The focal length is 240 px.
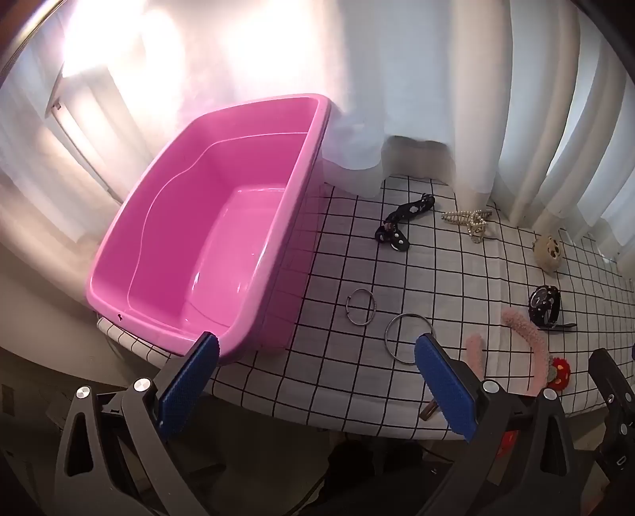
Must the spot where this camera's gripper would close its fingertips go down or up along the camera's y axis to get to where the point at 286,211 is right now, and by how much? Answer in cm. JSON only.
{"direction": "up", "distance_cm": 7.7}

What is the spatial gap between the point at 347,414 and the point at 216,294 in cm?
27.0

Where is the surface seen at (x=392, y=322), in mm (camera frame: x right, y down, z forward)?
(106, 80, 322)

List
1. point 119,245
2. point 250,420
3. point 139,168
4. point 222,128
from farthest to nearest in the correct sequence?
point 250,420
point 139,168
point 222,128
point 119,245

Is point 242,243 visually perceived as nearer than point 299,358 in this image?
No

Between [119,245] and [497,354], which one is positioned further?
[497,354]

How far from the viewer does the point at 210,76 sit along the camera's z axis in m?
0.289

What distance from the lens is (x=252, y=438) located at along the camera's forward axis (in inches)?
33.69

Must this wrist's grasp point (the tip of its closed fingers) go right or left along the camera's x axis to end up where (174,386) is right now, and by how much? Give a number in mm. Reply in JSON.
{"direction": "left", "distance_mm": 50}

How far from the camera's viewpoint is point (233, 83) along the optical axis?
0.330m

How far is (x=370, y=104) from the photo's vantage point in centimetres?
27.6

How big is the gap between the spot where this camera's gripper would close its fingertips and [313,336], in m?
0.208

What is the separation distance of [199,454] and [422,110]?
1.486 meters

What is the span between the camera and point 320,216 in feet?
1.390

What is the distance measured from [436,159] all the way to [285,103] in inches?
11.51

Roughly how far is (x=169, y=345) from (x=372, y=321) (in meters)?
0.257

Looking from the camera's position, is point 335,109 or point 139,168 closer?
point 335,109

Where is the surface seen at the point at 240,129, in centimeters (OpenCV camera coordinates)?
(-13.1, -23.3, 35.7)

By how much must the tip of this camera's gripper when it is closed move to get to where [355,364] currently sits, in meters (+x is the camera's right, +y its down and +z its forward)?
(0.052, 0.099, 0.172)

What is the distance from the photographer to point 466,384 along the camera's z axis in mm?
68

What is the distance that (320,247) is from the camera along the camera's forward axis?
394 mm

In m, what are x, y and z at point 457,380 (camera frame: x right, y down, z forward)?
(0.052, 0.042, 0.071)

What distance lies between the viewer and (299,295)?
337 mm

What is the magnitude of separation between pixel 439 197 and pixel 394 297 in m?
0.226

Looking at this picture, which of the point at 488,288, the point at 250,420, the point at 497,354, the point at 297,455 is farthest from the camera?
the point at 250,420

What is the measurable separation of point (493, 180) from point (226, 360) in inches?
16.67

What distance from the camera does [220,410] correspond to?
928 millimetres
